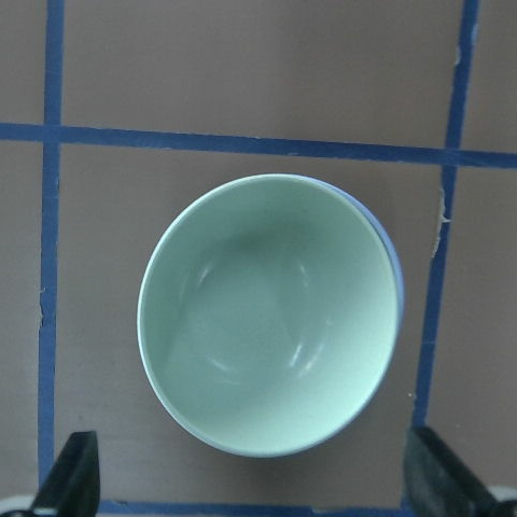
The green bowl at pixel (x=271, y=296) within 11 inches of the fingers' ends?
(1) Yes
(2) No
(1)
